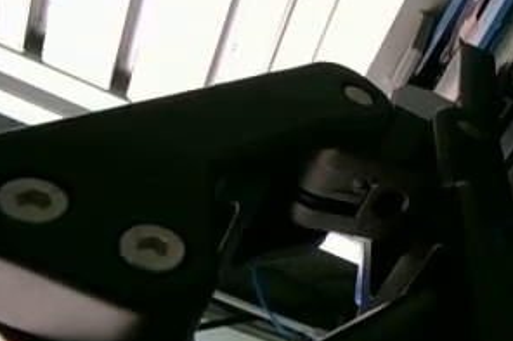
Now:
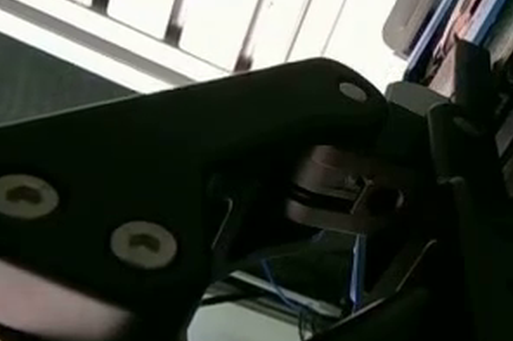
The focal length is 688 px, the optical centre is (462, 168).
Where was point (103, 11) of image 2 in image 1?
[37, 56]
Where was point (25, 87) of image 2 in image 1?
hidden
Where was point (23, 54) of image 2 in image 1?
hidden
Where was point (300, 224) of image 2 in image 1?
on the gripper
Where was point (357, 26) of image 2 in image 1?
hidden
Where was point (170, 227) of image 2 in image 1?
on the gripper
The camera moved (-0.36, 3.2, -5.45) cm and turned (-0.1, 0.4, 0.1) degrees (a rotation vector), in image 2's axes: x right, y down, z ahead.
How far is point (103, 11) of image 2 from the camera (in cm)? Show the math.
Match in image 1: (37, 56)
Lens distortion: small
Without the rotation = (37, 56) rotated by (0.1, -0.4, -0.1) degrees = (30, 55)
Parallax in x = 30 − 103 = -73 px
Pixels from centre = 30 − 462 = -432 px
Depth = (focal length × move right − pixels from centre × move ahead) ÷ parallax = (688 × (-0.36) − (-432) × (-5.45)) ÷ (-73) = (-247.68 − 2354.4) ÷ (-73) = -2602.08 ÷ (-73) = 35.6 cm
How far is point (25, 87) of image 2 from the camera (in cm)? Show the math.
Match in image 1: hidden, so can't triangulate
Depth by eye ≈ 129.1 cm
